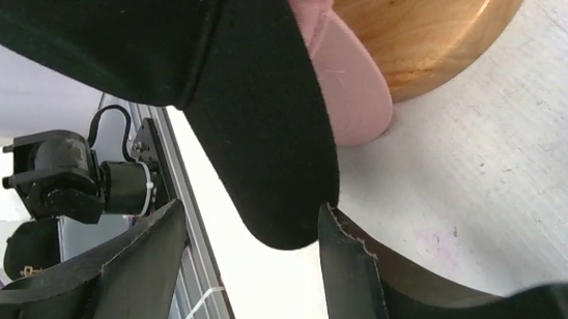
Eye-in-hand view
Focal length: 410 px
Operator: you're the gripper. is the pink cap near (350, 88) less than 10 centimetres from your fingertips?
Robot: Yes
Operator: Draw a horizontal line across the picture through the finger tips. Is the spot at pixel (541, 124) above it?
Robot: Yes
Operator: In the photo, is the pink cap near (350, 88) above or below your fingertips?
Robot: Above
